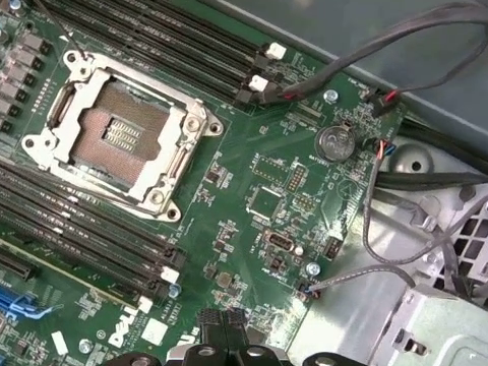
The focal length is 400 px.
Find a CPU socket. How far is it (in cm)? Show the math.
Position in the image: (120, 135)
Opposite edges: (54, 102), (186, 167)
Span in the image = √((186 − 54)² + (167 − 102)²) = 147 px
Actual span ≈ 8.6 cm
Distance from the camera = focal length × actual span ÷ span in the image = 400 × 8.6 ÷ 147 = 23.4 cm
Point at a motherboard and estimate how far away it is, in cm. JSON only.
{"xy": [88, 184], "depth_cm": 23.5}
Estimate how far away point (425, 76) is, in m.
0.204
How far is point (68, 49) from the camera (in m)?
0.236
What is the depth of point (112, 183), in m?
0.234
